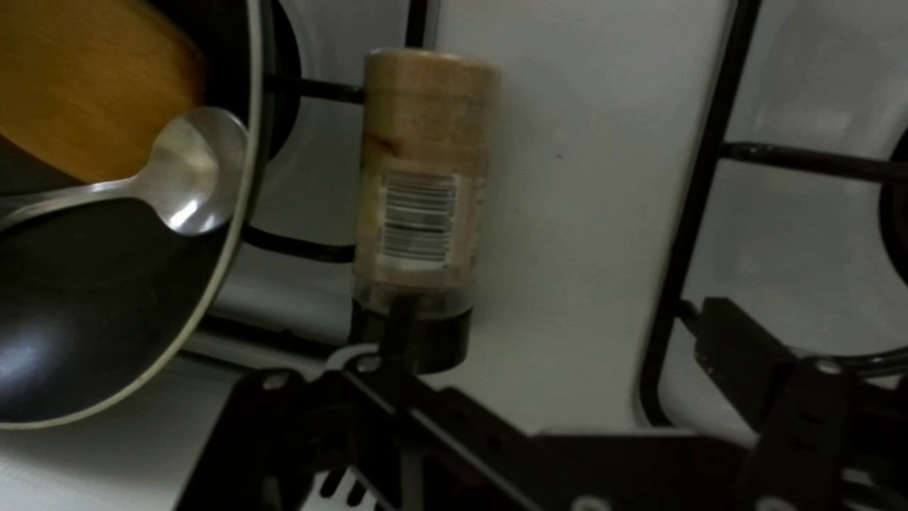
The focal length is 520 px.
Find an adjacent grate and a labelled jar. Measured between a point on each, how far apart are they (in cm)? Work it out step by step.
Adjacent grate: pixel (320, 90), depth ≈ 18.5 cm
Labelled jar: pixel (425, 213), depth ≈ 17.4 cm
Gap in the image plane ≈ 5.9 cm
Depth gap = 18.5 - 17.4 = 1.1 cm
Distance = sqrt(gap in the image plane^2 + depth gap^2) = sqrt(5.9^2 + 1.1^2) = 6.0 cm
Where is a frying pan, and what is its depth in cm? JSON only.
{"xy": [106, 284], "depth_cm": 20.8}
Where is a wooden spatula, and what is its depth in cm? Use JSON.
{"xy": [92, 78], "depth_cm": 17.7}
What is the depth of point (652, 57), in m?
0.183
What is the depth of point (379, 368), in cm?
11.5
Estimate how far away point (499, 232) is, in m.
0.211
